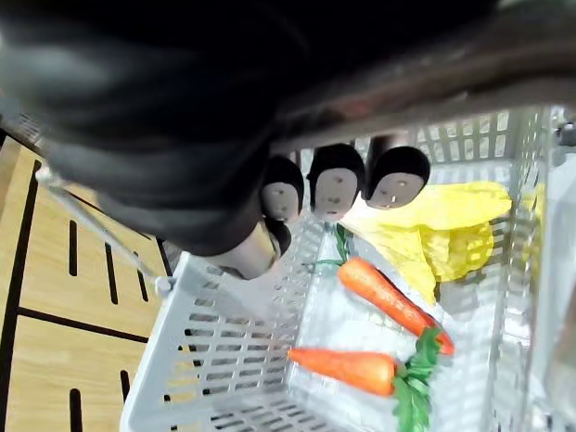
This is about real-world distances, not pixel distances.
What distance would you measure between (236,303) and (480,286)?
23.8cm

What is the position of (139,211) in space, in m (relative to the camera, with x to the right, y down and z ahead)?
(-0.036, -0.001, 0.066)

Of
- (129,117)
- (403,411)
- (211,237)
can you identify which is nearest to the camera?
(129,117)

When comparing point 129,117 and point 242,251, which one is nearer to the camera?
point 129,117

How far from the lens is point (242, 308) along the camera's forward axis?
29.6cm

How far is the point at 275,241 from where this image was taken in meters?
0.105

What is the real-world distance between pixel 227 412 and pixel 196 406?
0.032 metres

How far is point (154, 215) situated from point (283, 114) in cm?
3.9

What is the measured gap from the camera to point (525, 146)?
0.239 metres

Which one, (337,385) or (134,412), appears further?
(337,385)

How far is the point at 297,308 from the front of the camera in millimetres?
352

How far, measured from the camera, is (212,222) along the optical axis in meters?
0.069

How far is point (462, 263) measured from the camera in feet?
0.851

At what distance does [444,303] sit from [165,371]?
0.891ft

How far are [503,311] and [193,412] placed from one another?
0.280 metres

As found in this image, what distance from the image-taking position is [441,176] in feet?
1.103

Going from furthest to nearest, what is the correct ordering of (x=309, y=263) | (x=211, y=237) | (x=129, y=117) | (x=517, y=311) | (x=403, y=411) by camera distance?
(x=309, y=263)
(x=403, y=411)
(x=517, y=311)
(x=211, y=237)
(x=129, y=117)

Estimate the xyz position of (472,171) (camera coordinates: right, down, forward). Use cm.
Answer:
(20.6, -5.0, 32.1)

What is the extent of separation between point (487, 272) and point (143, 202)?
0.308 m

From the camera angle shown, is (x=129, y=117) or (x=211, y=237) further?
(x=211, y=237)

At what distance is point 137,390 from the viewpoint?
0.220 m

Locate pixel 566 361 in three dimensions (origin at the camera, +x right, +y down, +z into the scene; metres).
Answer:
(0.143, 0.075, 0.141)

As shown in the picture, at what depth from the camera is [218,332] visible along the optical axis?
0.271 m
